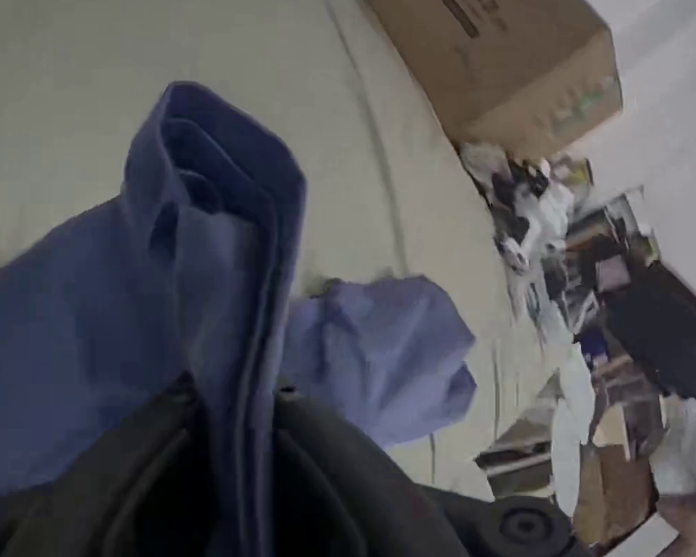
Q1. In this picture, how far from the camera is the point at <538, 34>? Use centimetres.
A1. 76.2 centimetres

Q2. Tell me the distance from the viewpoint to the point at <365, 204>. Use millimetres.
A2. 477 millimetres

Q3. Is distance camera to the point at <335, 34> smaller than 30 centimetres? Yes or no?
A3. no

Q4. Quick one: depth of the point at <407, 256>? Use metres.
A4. 0.509 metres

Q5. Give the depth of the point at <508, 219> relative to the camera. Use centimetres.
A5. 95.6 centimetres

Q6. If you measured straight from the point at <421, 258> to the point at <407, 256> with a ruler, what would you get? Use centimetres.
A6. 4.1 centimetres

